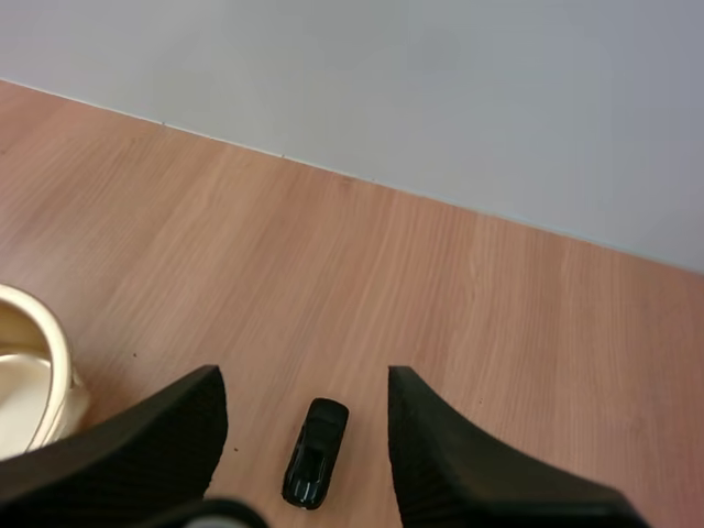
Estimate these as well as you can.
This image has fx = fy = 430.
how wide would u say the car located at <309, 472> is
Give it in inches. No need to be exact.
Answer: 1 in
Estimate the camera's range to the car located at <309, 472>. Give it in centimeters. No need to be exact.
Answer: Roughly 26 cm.
